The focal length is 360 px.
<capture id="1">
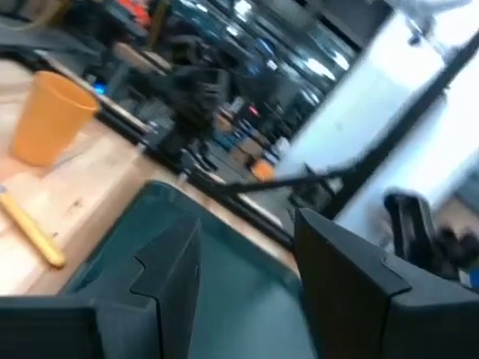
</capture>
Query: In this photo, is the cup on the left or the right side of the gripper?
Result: Left
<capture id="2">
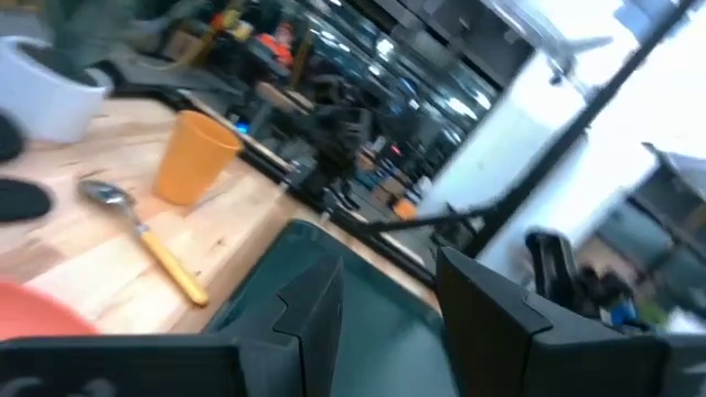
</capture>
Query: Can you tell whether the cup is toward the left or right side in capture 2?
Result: Left
